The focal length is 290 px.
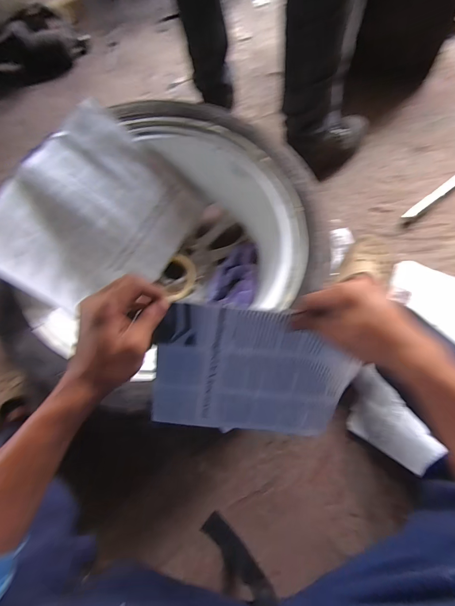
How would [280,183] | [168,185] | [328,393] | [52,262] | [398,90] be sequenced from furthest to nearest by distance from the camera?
[398,90], [168,185], [280,183], [52,262], [328,393]

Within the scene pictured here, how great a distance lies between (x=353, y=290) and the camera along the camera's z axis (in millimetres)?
243

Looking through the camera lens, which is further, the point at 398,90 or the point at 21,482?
the point at 398,90

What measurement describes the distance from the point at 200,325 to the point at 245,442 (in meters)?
0.362

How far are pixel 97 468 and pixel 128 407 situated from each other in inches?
8.15

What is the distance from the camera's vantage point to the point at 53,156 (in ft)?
1.569

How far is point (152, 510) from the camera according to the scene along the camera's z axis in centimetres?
53.3

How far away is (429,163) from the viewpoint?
2.668 ft

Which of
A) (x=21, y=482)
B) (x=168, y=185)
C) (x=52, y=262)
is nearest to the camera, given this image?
(x=21, y=482)

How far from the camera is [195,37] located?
2.334 feet

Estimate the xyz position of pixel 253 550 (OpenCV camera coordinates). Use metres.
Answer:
(0.044, 0.411, 0.486)

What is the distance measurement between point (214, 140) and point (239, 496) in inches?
25.20

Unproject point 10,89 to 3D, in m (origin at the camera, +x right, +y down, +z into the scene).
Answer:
(-0.750, -0.741, 1.013)

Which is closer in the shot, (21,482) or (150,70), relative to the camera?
(21,482)

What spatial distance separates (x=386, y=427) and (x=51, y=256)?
65.5 cm

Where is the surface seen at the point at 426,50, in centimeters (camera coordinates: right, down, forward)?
(62.9, -79.6, 92.3)

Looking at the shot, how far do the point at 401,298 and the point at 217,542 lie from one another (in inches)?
23.44

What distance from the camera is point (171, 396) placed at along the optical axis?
0.343 metres

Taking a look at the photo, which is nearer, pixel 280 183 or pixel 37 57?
pixel 280 183

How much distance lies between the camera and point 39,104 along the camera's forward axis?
3.560 ft

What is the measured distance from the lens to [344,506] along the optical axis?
0.504 m

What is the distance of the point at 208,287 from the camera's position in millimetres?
598

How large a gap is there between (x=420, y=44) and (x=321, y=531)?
135.8 cm
